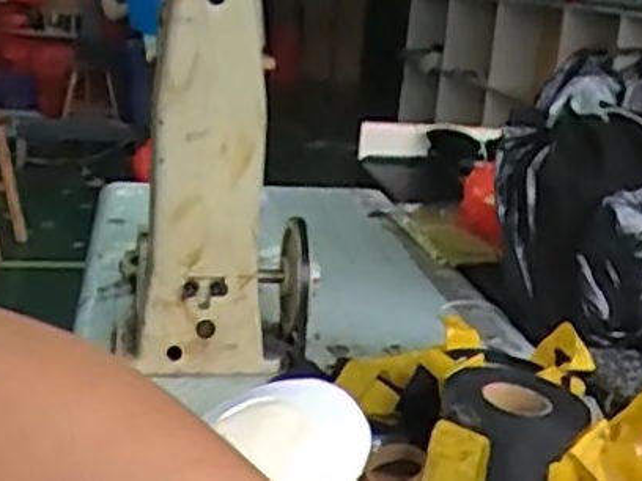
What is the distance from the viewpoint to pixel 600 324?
3.124ft

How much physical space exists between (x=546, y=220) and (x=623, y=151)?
0.110 metres

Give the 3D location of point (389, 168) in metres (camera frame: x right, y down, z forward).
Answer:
(0.133, -0.139, 1.764)

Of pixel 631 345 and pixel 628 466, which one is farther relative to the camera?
pixel 631 345

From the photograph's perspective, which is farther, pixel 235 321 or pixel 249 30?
pixel 235 321

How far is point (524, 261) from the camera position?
39.86 inches

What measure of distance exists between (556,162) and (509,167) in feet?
0.220

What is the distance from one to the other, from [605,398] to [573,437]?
0.301 ft

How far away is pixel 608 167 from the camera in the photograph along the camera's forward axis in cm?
94.2

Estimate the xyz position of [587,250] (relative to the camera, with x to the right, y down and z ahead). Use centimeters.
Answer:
(27.8, 1.1, 93.9)

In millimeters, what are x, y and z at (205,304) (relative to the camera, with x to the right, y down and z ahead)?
(-110, 61, 868)

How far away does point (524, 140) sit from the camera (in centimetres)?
100.7

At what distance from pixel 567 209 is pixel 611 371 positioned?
0.595ft

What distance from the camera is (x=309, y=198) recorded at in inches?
56.01

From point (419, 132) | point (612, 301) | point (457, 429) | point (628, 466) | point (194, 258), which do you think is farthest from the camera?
point (419, 132)

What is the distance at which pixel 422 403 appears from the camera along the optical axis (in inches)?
30.29

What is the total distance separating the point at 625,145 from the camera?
958 millimetres

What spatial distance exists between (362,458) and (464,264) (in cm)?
60.9

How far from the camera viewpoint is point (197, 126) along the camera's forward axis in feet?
2.549

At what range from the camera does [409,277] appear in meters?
1.265

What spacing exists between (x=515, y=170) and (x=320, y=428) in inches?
17.22

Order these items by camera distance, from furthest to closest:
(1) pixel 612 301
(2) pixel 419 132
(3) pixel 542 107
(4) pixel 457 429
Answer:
(2) pixel 419 132 → (3) pixel 542 107 → (1) pixel 612 301 → (4) pixel 457 429

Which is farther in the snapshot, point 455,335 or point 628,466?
point 455,335
